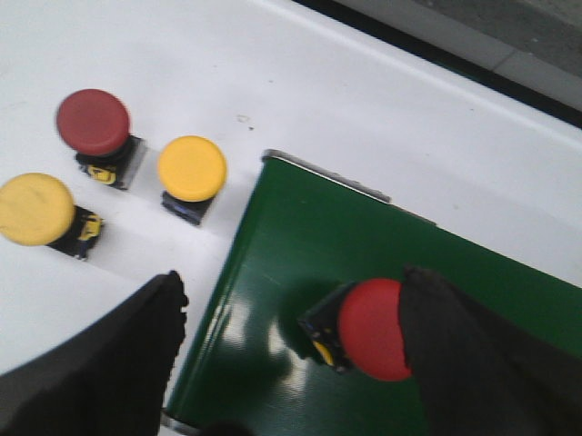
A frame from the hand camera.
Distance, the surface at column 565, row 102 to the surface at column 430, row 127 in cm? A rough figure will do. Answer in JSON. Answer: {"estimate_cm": 13}
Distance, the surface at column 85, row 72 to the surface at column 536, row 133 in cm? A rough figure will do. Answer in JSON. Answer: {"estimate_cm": 37}
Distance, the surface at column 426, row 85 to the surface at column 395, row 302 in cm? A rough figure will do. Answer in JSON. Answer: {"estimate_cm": 25}
